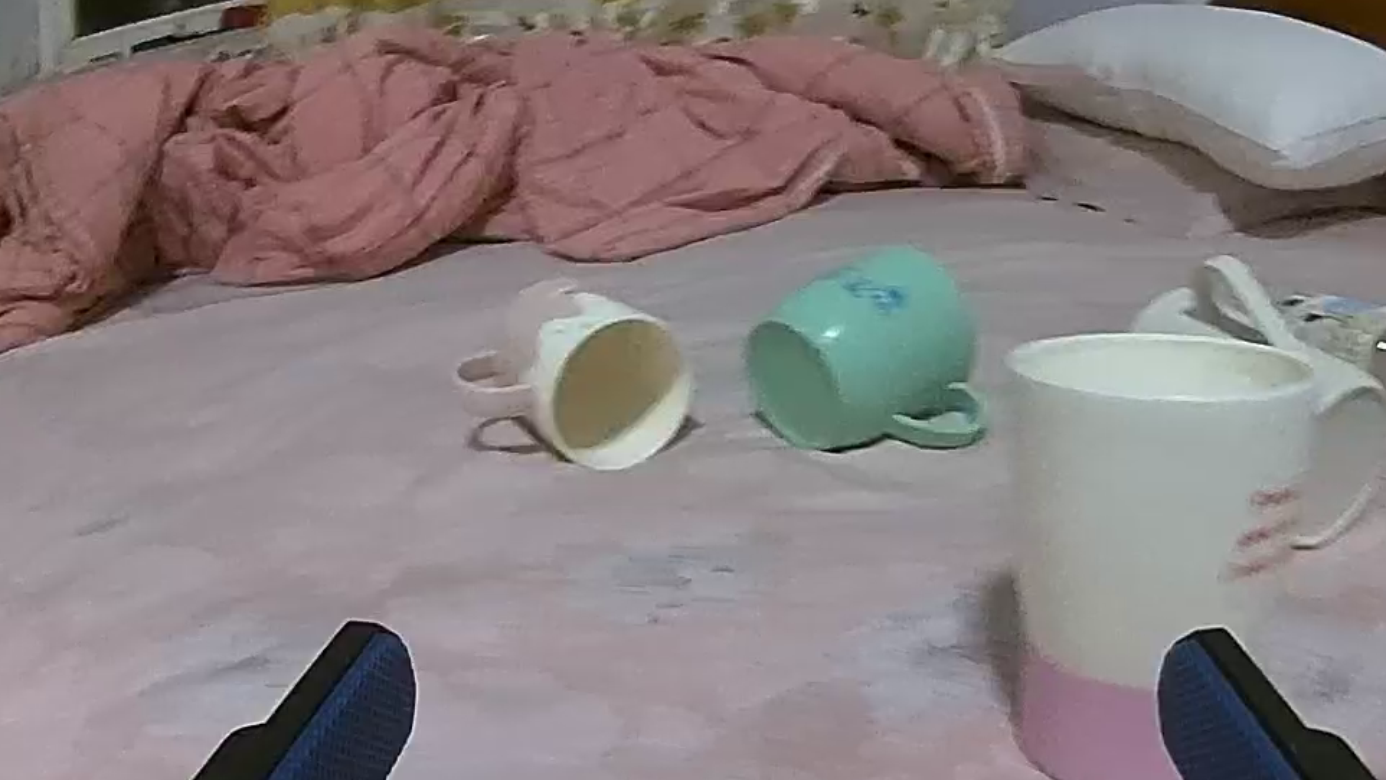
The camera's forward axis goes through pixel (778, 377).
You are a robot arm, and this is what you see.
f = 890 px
Suppose the camera sits at the origin with axes x right, y down, z forward. Where, in mm, is the teal mug? Answer: (40, -11, 415)
How is the small white cup positioned relative to the camera? Give its x, y, z in mm, where the axes are x right, y down, z forward. Answer: (-89, -1, 432)
